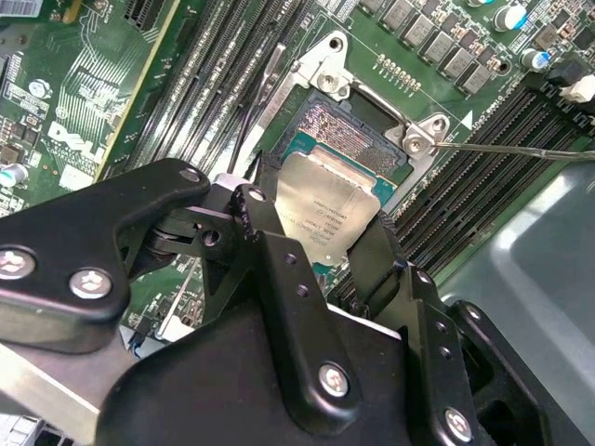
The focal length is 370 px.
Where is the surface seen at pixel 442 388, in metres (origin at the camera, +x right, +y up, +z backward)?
(0.030, -0.035, -0.076)

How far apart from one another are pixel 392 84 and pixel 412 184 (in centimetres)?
4.6

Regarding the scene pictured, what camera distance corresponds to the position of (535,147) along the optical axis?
0.530 feet

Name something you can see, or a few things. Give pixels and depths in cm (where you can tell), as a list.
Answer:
- cpu [326, 209]: 14.8 cm
- thin retention lever [510, 150]
- open motherboard socket [345, 130]: 15.9 cm

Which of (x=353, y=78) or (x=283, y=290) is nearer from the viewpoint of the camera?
(x=283, y=290)

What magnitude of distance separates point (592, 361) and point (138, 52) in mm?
203

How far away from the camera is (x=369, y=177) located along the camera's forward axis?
151 mm

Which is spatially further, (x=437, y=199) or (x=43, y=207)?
(x=437, y=199)

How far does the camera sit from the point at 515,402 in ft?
0.301

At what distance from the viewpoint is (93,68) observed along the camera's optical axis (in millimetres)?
151

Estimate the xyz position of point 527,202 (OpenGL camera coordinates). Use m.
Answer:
(0.112, 0.009, -0.177)

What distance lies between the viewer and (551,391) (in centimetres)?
12.9

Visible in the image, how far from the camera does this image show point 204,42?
14.4 centimetres

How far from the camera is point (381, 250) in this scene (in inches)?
5.47

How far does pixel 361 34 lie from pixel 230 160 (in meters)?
0.076

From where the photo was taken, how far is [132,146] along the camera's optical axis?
0.512ft

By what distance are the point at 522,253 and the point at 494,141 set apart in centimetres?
5.5

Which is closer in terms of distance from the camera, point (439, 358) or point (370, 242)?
point (439, 358)
